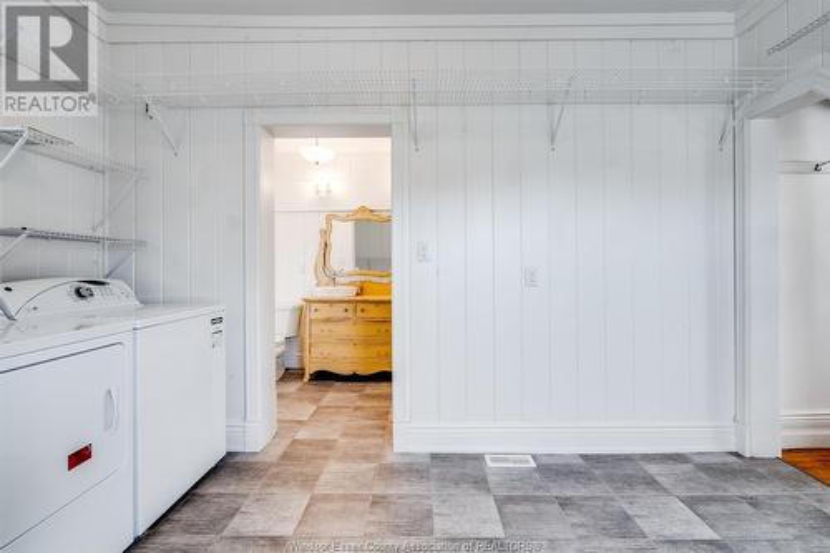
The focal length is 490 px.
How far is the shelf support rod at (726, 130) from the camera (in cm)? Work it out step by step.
Edges: (734, 101), (719, 151)
Physical size ≈ 29.1 cm
Size in the image = √((734 − 719)² + (151 − 101)²) = 52 px
Distance from the camera = focal length × physical size ÷ size in the image = 490 × 29.1 ÷ 52 = 274.2 cm
